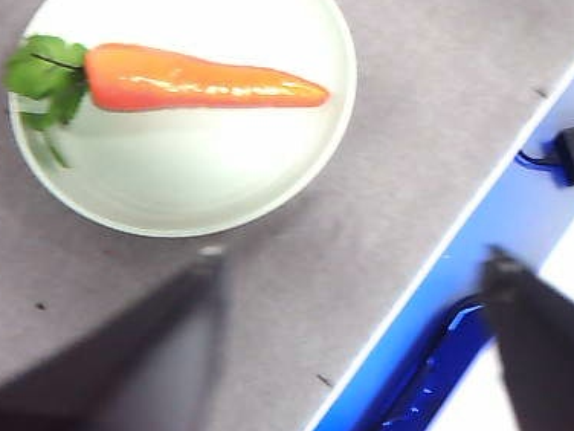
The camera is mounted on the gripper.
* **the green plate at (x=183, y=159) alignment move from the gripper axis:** left: 102mm, then down: 90mm
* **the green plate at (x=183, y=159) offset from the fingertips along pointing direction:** 266mm
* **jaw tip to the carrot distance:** 294mm
